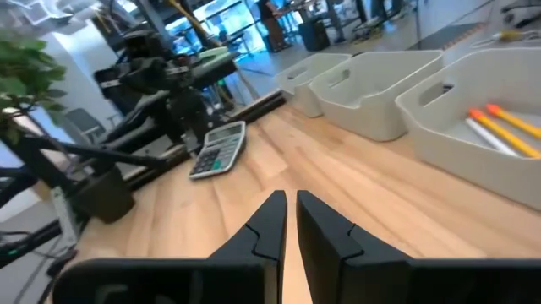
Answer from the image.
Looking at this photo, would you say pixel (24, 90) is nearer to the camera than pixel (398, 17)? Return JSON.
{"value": true}
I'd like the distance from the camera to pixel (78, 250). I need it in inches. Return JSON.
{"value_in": 22.4}
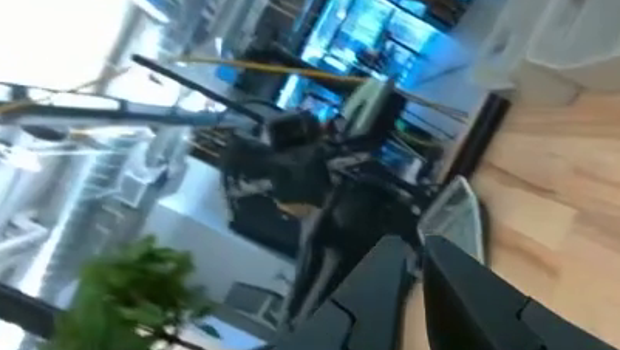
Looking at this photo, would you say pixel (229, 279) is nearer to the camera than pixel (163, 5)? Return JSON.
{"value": false}
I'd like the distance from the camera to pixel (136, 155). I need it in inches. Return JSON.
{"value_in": 196.4}
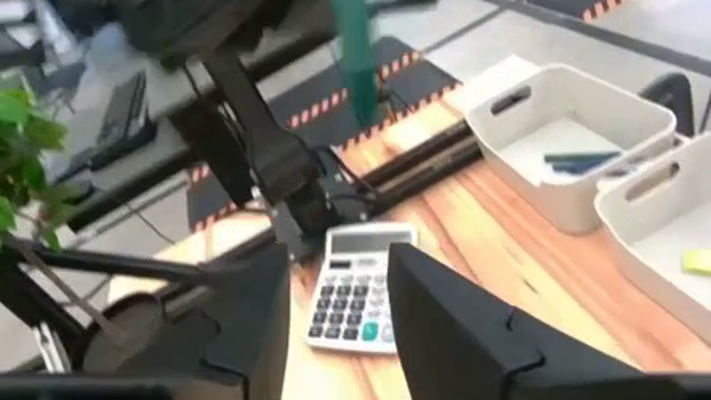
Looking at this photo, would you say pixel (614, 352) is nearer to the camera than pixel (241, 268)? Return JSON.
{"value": true}
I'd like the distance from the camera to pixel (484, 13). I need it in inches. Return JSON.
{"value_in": 118.9}
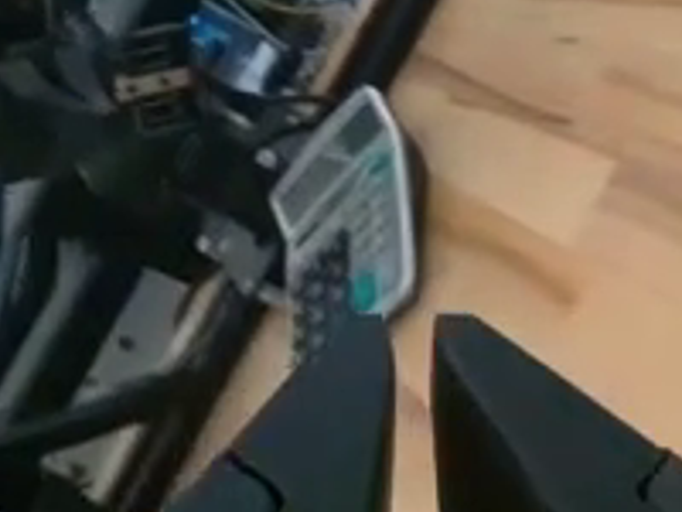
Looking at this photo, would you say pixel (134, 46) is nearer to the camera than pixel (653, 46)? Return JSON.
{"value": false}
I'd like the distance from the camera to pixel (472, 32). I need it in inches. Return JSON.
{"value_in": 26.4}
